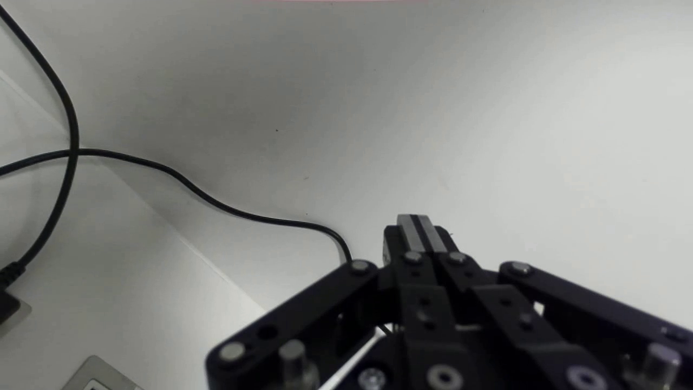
Question: Work out which of the point at (644, 303) and the point at (540, 359) is closer to the camera.
Answer: The point at (540, 359)

Question: Between the point at (443, 253) and the point at (405, 102), what's closest to the camera?
Answer: The point at (443, 253)

Question: Which is nearer in depth, the point at (462, 230) or the point at (245, 335)?
Answer: The point at (245, 335)

Question: Along the viewing direction, how far away is the point at (37, 52)?
Answer: 0.350 m

Question: Please compute the straight-line distance between the point at (443, 253) and the point at (405, 102).
Answer: 0.247 m

Question: Roughly how far is the point at (540, 359) from the point at (644, 303) in the actual scene?
Answer: 0.481 m

Question: need distance the point at (462, 230) to the point at (37, 52)
Answer: 0.460 m

